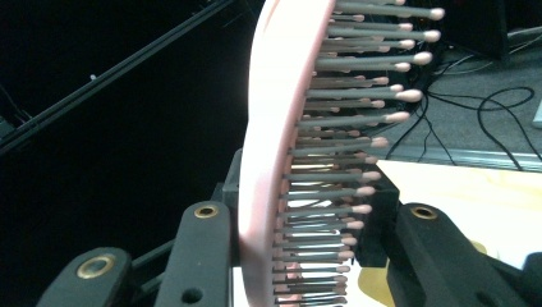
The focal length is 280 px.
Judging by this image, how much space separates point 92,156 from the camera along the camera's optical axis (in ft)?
3.326

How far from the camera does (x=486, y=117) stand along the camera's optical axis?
126.2 cm

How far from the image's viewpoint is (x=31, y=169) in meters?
0.902

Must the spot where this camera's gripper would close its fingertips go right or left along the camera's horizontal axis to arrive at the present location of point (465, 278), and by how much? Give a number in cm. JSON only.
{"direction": "right", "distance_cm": 2.8}

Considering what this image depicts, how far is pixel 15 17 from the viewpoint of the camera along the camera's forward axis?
0.860 metres

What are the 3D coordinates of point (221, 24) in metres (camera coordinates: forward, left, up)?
(1.277, 0.224, 0.590)

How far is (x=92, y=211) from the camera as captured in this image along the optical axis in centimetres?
103.4

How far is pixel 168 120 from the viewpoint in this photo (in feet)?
3.864

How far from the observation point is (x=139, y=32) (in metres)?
1.098

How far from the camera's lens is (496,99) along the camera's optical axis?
1309mm

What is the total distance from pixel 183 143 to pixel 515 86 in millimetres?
1580

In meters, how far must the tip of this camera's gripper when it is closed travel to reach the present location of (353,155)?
0.039

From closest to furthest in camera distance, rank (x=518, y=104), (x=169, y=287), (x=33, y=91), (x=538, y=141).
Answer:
(x=169, y=287) < (x=33, y=91) < (x=538, y=141) < (x=518, y=104)

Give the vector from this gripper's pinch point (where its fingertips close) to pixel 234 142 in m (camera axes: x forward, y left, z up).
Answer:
(1.304, 0.191, 0.060)

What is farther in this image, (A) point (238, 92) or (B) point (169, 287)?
(A) point (238, 92)

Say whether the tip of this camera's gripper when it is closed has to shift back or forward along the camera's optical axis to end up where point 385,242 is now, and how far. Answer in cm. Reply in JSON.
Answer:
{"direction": "back", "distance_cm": 3.5}

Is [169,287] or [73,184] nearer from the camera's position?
[169,287]

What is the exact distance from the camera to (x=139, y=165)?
1127mm

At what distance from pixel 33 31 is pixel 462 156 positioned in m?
1.649

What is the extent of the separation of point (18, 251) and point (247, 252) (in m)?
1.212

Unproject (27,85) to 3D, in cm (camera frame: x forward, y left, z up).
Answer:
(89.1, 78.5, 22.0)

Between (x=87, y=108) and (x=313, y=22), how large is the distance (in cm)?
114.1

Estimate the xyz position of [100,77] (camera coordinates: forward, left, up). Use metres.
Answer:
(0.990, 0.610, 0.271)

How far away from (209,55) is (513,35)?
1625mm

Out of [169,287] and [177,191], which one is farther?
[177,191]

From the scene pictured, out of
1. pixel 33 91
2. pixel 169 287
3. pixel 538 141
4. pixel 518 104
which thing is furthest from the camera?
pixel 518 104

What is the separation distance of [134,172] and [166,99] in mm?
326
